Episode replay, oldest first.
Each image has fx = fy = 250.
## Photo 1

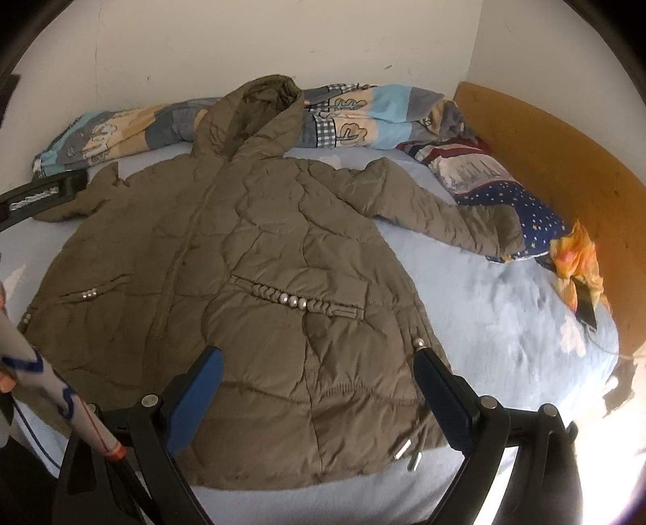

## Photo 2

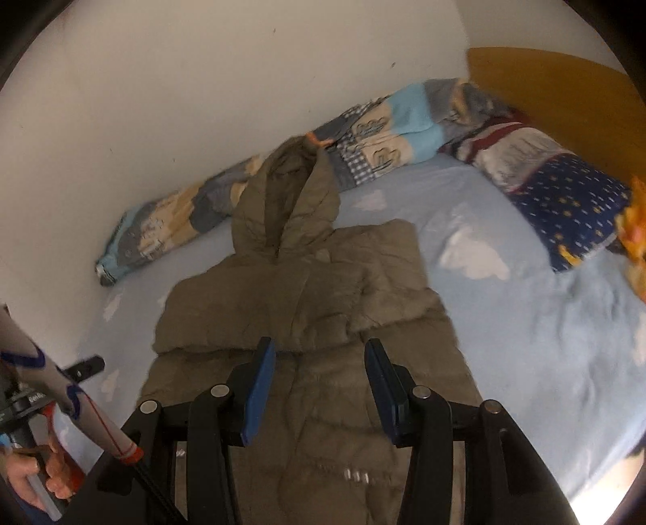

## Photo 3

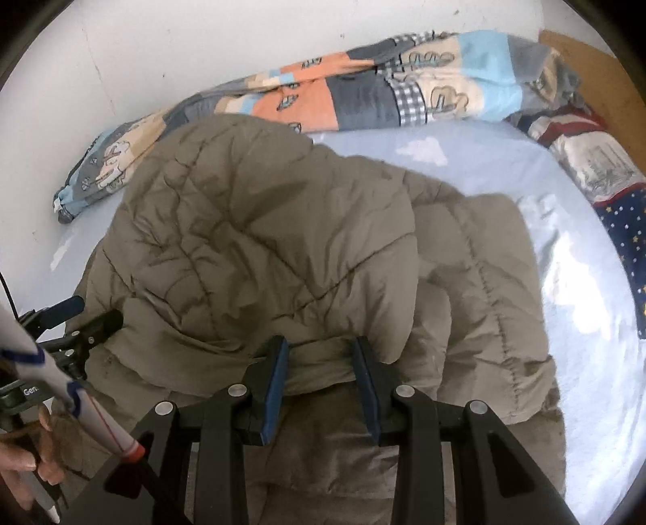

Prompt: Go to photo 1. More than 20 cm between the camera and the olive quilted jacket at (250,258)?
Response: Yes.

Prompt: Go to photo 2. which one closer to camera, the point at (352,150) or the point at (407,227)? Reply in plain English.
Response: the point at (407,227)

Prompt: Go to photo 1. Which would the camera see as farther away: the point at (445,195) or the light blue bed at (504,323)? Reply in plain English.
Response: Looks like the point at (445,195).

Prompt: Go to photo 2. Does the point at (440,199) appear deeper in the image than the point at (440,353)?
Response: Yes.

